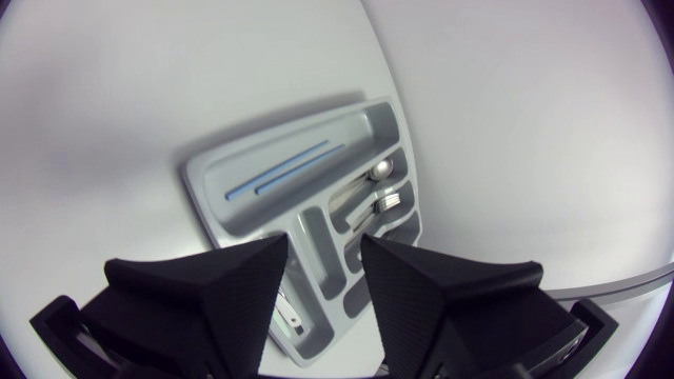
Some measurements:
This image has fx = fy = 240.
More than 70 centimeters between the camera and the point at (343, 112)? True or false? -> false
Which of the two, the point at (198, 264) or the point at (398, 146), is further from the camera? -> point at (398, 146)
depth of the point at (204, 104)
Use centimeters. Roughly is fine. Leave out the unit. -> 21
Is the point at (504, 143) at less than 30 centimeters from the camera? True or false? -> false
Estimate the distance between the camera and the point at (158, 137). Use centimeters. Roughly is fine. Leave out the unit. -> 18
